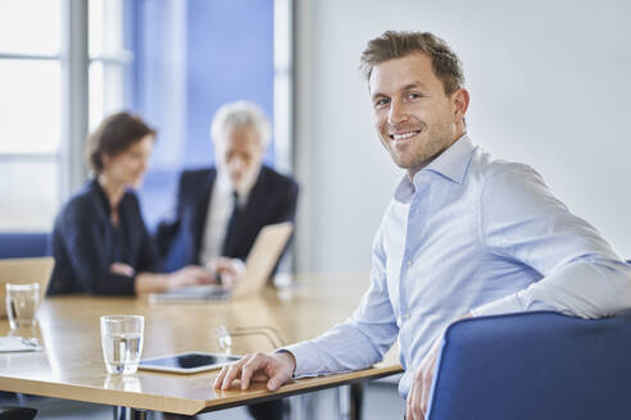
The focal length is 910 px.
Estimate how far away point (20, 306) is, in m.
2.590
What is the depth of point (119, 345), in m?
1.871
